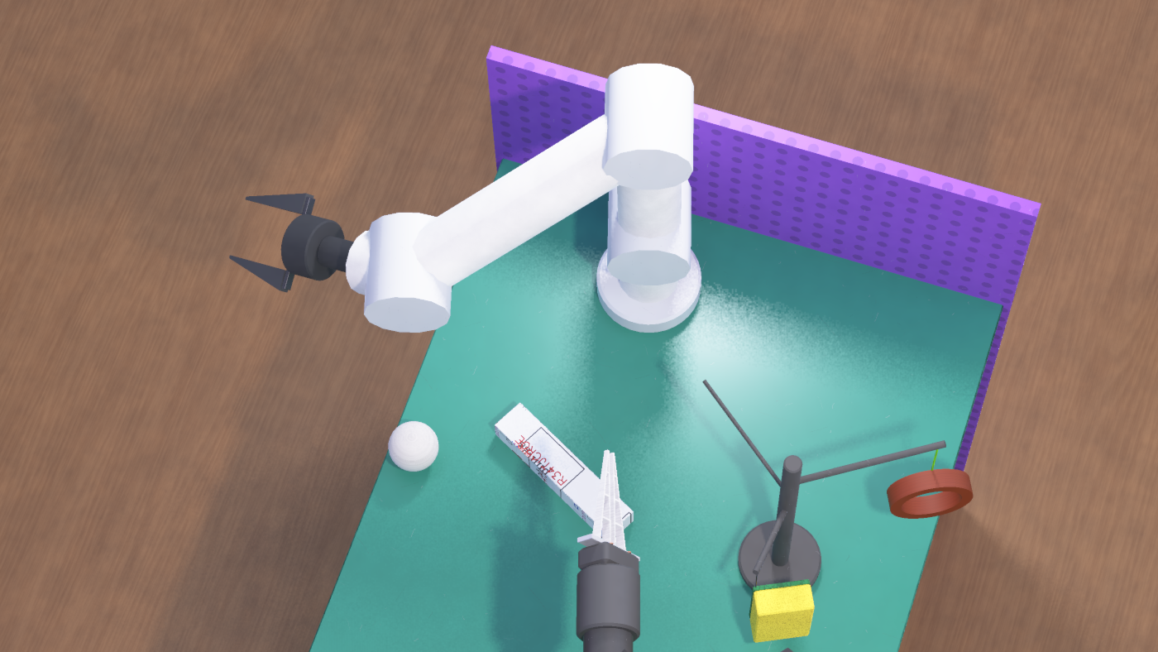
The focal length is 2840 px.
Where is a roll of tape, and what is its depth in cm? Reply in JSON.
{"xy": [929, 482], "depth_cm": 347.8}
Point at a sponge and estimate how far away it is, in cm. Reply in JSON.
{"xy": [781, 611], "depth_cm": 351.8}
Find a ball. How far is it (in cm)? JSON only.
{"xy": [413, 446], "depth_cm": 373.4}
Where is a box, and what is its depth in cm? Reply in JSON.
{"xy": [554, 463], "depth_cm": 375.3}
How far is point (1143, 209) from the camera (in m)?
4.808
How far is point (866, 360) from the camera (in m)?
3.844
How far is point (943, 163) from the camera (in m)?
4.851
